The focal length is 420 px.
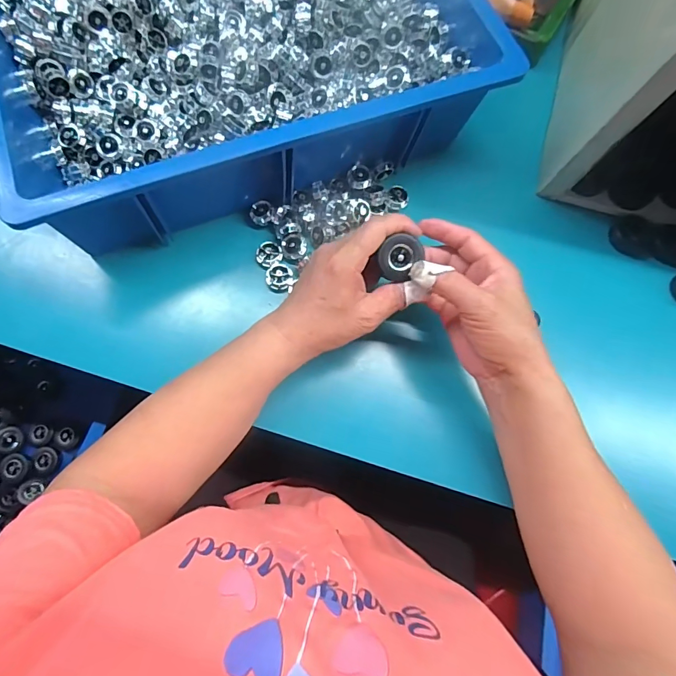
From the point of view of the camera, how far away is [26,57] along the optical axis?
1.157 feet

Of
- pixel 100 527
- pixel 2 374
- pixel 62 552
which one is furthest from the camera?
pixel 2 374

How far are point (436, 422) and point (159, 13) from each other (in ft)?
1.652

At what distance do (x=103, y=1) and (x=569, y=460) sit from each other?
1.938 feet

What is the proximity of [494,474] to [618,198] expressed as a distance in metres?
0.320

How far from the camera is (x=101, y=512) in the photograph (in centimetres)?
27.6

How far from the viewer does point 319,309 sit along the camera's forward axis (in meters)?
0.323

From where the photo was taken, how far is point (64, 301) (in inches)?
15.42

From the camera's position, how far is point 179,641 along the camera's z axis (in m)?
0.201

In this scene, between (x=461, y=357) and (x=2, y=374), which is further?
(x=2, y=374)

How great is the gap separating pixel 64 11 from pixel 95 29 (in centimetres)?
3.3

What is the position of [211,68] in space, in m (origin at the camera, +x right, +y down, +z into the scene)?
(-0.127, -0.271, 0.387)

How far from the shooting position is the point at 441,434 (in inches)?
15.77

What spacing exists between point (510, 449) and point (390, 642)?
0.538 ft

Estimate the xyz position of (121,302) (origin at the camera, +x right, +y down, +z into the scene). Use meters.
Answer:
(-0.237, -0.040, 0.430)

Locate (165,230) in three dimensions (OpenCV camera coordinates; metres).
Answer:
(-0.173, -0.108, 0.394)

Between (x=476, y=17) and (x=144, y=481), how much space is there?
20.10 inches

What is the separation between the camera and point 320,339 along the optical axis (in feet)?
1.092

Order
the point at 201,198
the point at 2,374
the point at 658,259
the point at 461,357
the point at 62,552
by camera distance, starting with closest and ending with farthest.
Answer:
the point at 62,552 → the point at 461,357 → the point at 201,198 → the point at 658,259 → the point at 2,374

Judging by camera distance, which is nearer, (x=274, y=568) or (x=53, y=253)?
(x=274, y=568)

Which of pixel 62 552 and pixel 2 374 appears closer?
pixel 62 552

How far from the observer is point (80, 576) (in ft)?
0.747

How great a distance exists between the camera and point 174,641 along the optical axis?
0.200 m
